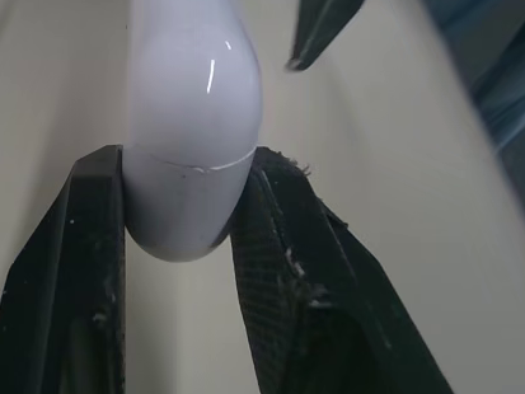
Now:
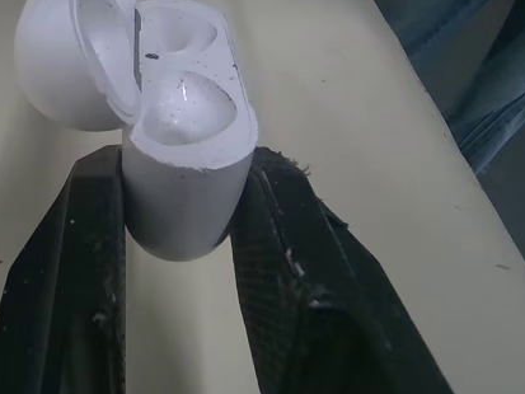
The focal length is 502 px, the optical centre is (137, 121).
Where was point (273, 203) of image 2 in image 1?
on the gripper
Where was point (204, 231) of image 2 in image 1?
on the gripper
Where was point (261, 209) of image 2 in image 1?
on the gripper
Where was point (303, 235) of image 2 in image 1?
on the gripper
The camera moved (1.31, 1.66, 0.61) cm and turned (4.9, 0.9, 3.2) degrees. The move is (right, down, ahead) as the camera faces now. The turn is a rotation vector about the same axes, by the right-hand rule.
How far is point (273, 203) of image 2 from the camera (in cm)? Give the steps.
Match in image 1: it moves with the camera, so can't triangulate
Depth ~ 7.0 cm
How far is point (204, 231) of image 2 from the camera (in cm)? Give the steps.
Match in image 1: it moves with the camera, so can't triangulate
Depth ~ 7.8 cm
